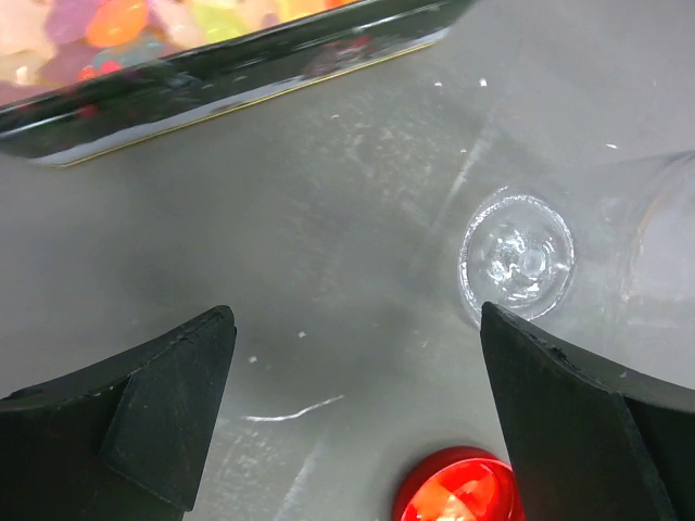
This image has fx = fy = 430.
| the surface at (138,373) to the surface at (84,313) straight line | 8.3 centimeters |
| the surface at (276,29) to the surface at (226,264) straight line | 8.5 centimeters |
| the surface at (525,307) to the surface at (293,504) straight line | 13.2 centimeters |
| the surface at (471,43) depth | 17.7 centimeters |
| farther item, the surface at (84,313) vs the surface at (293,504) | the surface at (293,504) |
| the surface at (525,307) depth (from camera) | 19.4 centimeters |
